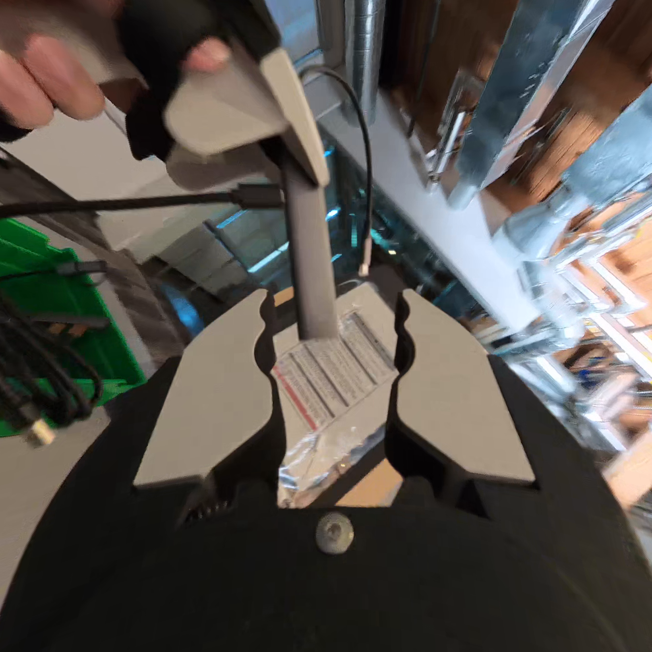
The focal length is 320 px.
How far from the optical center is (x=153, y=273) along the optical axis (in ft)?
11.947

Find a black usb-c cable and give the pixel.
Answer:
(143,201)

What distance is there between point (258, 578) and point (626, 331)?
3.390 metres

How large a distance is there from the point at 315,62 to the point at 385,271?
344.8 centimetres

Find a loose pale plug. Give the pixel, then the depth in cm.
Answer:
(364,267), 58.0 cm

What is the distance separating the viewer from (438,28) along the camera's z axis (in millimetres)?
2598

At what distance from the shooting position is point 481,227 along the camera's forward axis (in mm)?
2890

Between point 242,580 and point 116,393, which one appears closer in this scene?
point 242,580

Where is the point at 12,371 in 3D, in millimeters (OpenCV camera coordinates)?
(-149, 20, 161)

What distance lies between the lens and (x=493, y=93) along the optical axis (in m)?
1.825

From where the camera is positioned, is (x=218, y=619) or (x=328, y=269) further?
(x=328, y=269)

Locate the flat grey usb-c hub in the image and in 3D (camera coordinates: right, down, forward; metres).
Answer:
(308, 258), at (-0.008, -0.035, 0.161)

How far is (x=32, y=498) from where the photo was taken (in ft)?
1.011

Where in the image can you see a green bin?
(40, 300)

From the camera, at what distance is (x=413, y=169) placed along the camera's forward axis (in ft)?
10.115

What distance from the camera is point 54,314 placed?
1.223 ft

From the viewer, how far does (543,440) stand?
0.068 m

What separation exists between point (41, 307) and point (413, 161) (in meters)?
3.398

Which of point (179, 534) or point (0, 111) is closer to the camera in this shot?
point (179, 534)

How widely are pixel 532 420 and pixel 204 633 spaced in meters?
0.071

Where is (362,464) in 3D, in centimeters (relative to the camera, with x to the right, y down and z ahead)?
(5.4, 19.1, 45.9)
